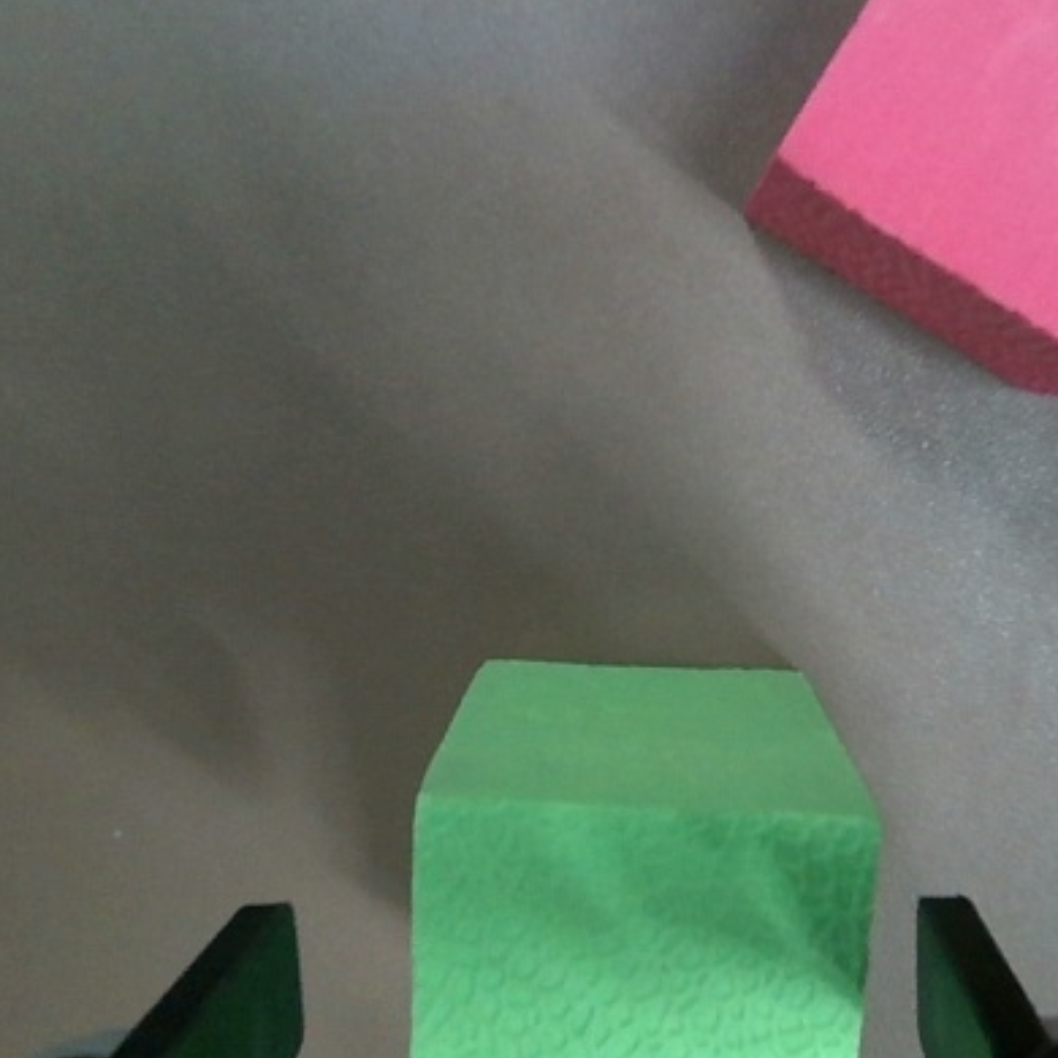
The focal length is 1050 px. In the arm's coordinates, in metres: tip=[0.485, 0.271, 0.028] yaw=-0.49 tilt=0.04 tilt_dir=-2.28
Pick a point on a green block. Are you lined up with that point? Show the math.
Green block: pixel (636, 948)
Going straight down, the gripper lands at: (609, 912)
Offset right in the picture ~ 0.005 m
Offset up in the picture ~ 0.008 m, after correcting for the viewing angle (in raw pixels, the point is below the landing spot)
Picture right, in the arm's axes = (cos(yaw), sin(yaw)) = (cos(-0.49), sin(-0.49)) = (0.882, -0.471)
Picture up, in the arm's axes = (-sin(yaw), cos(yaw)) = (0.471, 0.882)
Move = offset right * picture right + offset up * picture up = 0.005 * (0.882, -0.471) + 0.008 * (0.471, 0.882) = (0.008, 0.005) m
Goal = tip + move = (0.485, 0.271) + (0.008, 0.005) = (0.493, 0.276) m
Length of the move = sqrt(0.008**2 + 0.005**2) = 0.009 m
Lined up (within 0.02 m)? 0.009 < 0.02, so yes
